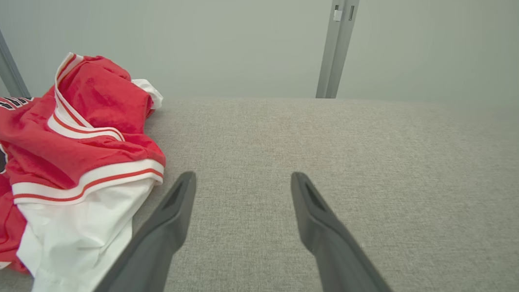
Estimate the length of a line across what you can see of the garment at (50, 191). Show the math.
Real size ≈ 23.3 cm
Edges: (9, 268), (118, 65)
Apparent size = √((118 - 9)² + (268 - 65)²) = 230 px
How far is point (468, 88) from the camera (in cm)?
71.4
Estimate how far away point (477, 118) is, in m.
0.37
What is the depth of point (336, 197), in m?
0.23
